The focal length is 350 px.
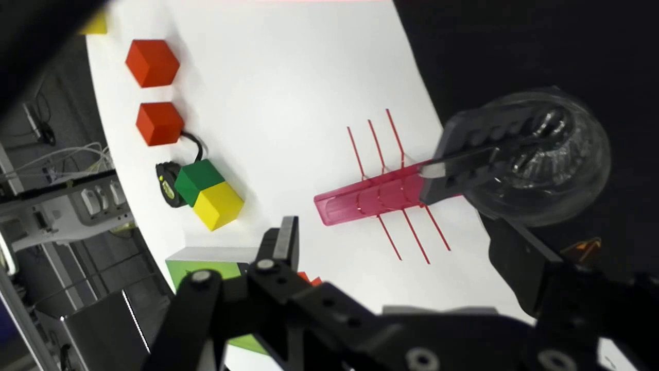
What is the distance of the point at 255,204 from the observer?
0.540m

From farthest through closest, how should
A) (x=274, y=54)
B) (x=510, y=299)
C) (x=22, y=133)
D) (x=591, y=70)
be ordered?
(x=22, y=133), (x=274, y=54), (x=510, y=299), (x=591, y=70)

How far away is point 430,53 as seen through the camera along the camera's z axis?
32.4cm

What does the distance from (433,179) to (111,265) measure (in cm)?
316.2

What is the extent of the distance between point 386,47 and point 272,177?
239 millimetres

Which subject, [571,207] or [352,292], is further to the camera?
[352,292]

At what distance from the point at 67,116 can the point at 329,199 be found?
111.27 inches

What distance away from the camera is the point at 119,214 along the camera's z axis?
6.159 feet

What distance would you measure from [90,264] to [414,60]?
3404 millimetres

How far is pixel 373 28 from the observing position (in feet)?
1.138

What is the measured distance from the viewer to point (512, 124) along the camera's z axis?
20.7 cm

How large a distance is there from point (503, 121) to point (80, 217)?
201.1 cm

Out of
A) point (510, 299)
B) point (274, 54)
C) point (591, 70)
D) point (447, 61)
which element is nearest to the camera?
point (591, 70)

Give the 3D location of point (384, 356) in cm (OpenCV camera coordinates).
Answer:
(1.2, 3.4, 7.1)

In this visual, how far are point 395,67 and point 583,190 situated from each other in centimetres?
20.7

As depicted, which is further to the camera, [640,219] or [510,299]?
[510,299]

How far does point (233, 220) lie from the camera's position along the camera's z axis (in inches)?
23.02

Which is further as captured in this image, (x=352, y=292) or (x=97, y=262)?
(x=97, y=262)

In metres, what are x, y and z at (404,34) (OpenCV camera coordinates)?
(0.075, -0.142, 0.332)

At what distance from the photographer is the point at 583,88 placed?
0.880ft

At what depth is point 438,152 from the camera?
0.570 feet

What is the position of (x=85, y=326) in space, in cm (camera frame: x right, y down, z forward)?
(-115.2, 68.1, 170.0)

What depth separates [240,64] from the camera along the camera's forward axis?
464 mm
